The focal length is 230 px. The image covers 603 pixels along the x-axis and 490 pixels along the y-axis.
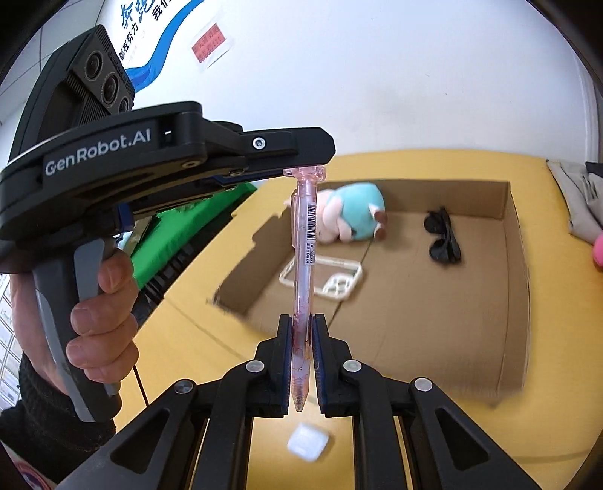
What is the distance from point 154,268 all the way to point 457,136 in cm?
135.0

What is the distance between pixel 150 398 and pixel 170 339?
15.8 cm

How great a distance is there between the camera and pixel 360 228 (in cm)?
40.0

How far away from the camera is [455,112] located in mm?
485

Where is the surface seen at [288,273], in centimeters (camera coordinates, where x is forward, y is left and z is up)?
(45.1, 2.1, -3.0)

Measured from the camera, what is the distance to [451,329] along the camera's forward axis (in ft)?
0.802

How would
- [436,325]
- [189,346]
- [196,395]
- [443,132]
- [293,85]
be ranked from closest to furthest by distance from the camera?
[196,395]
[436,325]
[189,346]
[443,132]
[293,85]

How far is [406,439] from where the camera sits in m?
0.054

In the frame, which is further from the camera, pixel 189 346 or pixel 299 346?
pixel 189 346

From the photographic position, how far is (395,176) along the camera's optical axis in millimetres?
581

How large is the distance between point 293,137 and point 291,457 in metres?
0.323

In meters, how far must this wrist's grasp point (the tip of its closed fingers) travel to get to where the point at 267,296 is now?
0.311

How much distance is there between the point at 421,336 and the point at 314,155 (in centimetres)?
27.0

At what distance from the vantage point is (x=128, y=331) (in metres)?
0.096

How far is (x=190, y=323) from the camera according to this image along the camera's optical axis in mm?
475

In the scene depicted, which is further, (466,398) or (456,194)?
(456,194)

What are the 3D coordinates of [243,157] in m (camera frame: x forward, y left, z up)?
(0.078, 0.021, 0.038)

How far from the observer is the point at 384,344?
27.6 cm

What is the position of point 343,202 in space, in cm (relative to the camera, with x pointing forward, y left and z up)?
(38.9, -7.6, 9.8)

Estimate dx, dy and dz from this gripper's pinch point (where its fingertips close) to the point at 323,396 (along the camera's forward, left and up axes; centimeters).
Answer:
(-6.2, -0.7, -1.0)

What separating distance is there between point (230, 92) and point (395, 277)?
1.054m

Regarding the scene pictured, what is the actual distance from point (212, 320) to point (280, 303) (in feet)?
0.545

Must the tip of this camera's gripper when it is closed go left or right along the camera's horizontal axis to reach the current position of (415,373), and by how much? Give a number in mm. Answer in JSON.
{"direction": "right", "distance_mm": 140}

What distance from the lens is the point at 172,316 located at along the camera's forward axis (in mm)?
530

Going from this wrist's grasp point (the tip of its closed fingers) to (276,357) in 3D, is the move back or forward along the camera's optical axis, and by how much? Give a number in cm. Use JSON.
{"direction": "back", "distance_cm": 4.3}

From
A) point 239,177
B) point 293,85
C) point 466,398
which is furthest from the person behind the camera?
point 293,85
